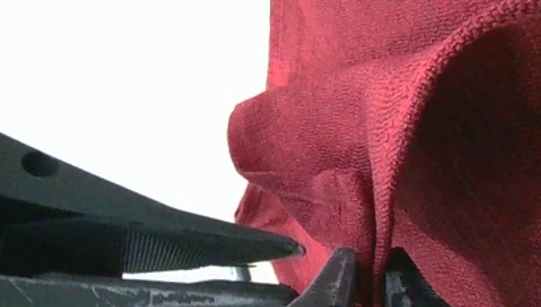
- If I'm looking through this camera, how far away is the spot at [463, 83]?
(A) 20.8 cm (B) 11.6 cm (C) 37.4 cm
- B
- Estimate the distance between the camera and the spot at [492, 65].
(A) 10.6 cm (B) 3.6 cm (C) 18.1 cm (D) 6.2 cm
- A
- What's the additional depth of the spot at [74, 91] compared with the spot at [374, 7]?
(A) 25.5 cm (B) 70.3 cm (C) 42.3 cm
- C
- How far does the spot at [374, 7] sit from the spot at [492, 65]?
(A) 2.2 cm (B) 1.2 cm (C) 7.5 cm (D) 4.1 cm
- C
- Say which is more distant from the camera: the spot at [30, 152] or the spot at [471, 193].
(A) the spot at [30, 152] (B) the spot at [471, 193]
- A
